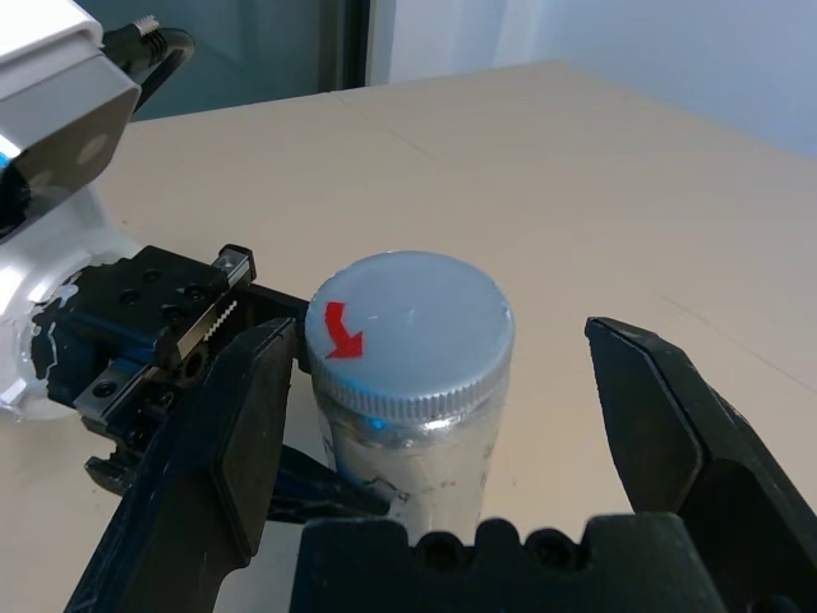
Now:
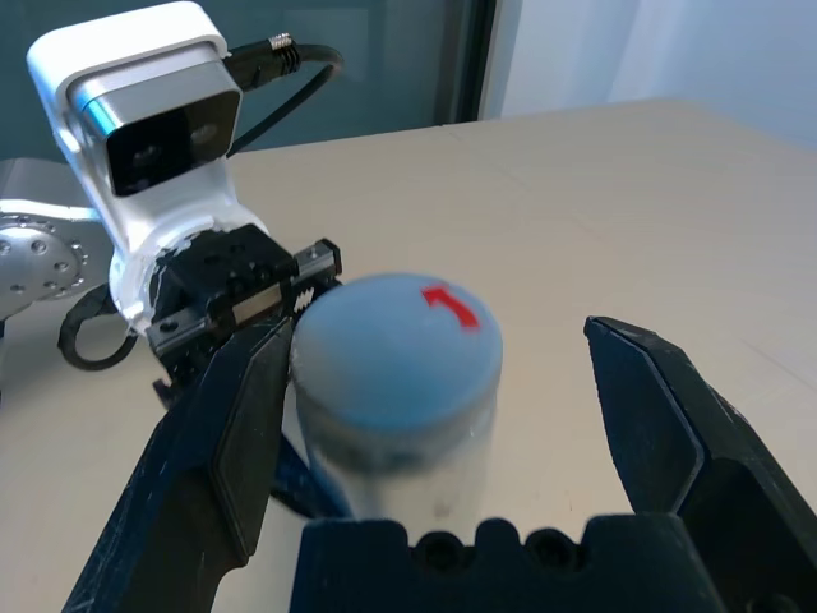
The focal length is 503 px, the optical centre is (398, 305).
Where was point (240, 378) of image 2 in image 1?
on the gripper
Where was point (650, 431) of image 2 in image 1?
on the gripper
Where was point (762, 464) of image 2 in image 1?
on the gripper
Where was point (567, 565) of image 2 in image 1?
on the gripper
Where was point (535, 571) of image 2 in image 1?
on the gripper
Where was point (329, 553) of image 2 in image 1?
on the gripper
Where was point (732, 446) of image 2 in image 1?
on the gripper
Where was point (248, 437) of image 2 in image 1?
on the gripper
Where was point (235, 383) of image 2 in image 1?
on the gripper
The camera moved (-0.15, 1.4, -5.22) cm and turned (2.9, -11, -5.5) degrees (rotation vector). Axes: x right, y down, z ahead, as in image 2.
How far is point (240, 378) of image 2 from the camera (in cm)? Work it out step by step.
Match in image 1: it moves with the camera, so can't triangulate
Depth: about 8.9 cm
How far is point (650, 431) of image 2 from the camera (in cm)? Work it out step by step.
Match in image 1: it moves with the camera, so can't triangulate
Depth: about 9.2 cm
